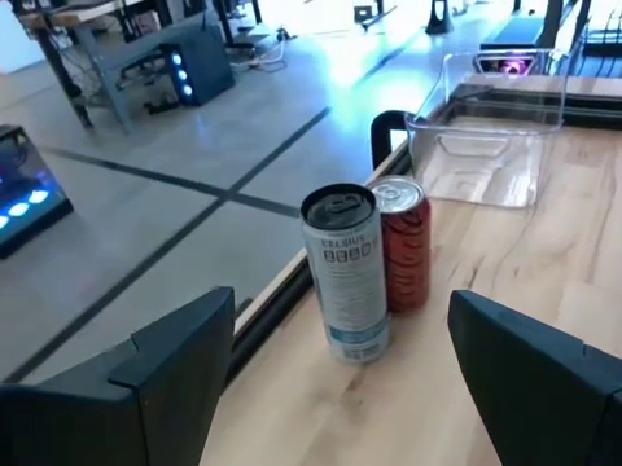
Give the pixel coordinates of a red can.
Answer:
[404, 242]

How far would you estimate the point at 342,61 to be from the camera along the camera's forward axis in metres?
3.52

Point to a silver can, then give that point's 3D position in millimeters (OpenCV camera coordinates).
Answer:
(347, 275), at (26, 30, 301)

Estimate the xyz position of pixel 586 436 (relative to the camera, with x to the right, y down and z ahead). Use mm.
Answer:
(41, 30, 62)

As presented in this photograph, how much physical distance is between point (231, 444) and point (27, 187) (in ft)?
7.69

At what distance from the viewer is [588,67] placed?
2.38 meters

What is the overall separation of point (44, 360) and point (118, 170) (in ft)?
4.74

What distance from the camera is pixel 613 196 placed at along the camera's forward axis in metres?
0.49

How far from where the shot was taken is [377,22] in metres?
4.24

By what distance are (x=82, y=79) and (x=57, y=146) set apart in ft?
1.81

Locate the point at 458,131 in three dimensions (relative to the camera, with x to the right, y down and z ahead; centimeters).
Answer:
(16.1, -11.2, 46.2)

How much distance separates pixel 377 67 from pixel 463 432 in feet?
10.94

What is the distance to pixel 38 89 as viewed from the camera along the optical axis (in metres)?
4.26

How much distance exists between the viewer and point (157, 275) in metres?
1.81

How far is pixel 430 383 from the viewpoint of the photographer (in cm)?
34.8

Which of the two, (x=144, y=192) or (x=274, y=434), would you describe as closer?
(x=274, y=434)

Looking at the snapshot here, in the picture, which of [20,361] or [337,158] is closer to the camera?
[20,361]

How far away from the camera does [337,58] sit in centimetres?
360.4

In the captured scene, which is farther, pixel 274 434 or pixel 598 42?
pixel 598 42
